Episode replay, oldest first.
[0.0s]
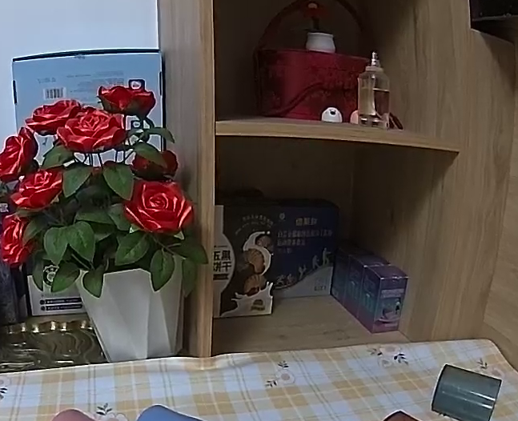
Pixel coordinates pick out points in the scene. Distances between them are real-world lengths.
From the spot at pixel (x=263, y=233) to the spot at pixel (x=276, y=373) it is 29.4 centimeters.
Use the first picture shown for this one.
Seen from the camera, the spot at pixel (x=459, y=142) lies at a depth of 75.8 centimeters.
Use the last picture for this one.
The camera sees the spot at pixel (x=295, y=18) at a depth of 93.6 centimeters.
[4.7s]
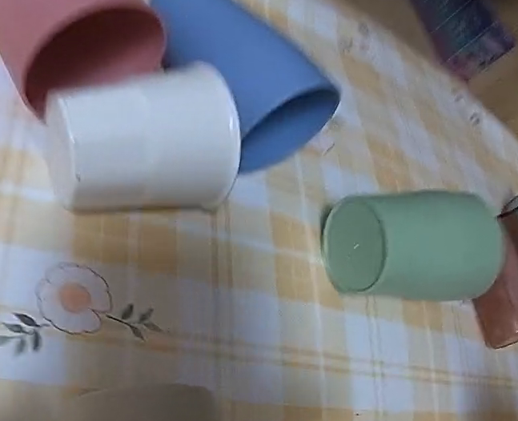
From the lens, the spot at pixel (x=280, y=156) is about 28.7 centimeters away.
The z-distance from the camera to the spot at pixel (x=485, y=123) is 59.9 centimeters.
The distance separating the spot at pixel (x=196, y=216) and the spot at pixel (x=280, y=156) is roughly 7.1 centimeters.
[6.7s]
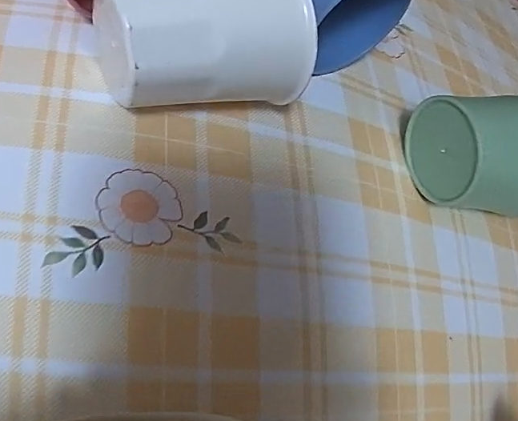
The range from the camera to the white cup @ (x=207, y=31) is 15.7 centimeters.
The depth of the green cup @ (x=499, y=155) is 21.6 centimeters.
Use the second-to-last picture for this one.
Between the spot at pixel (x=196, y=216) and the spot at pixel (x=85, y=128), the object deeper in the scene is the spot at pixel (x=196, y=216).
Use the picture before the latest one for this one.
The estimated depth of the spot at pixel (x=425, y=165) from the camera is 42.3 centimeters.
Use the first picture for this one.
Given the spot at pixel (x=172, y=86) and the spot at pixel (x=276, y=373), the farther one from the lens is the spot at pixel (x=172, y=86).
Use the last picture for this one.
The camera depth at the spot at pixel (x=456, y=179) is 22.4 centimeters.
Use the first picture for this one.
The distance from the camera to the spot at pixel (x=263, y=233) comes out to 91.7 centimeters.
